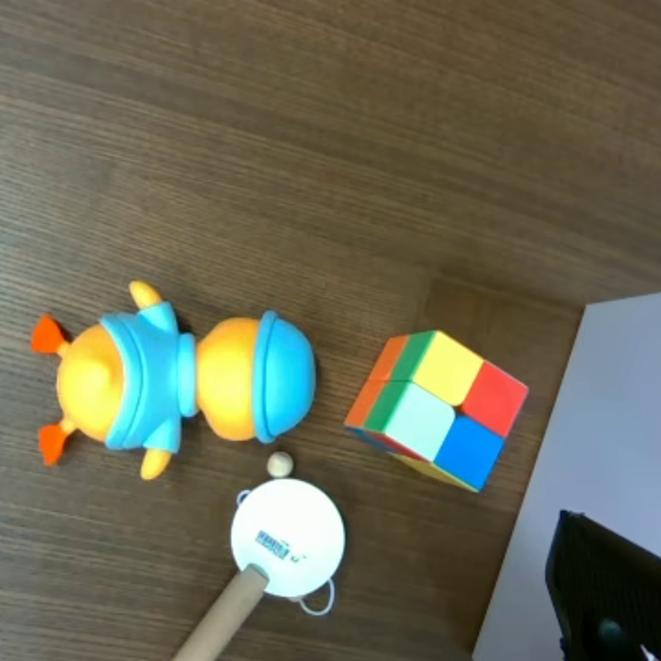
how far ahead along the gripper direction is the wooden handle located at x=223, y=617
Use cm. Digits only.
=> 10
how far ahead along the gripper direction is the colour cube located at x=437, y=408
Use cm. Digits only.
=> 13
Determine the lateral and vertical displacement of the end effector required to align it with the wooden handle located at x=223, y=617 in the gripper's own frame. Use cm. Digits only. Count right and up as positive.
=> [-2, -15]
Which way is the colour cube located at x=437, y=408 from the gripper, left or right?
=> right
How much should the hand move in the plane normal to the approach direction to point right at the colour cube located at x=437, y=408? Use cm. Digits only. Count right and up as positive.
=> [7, -6]
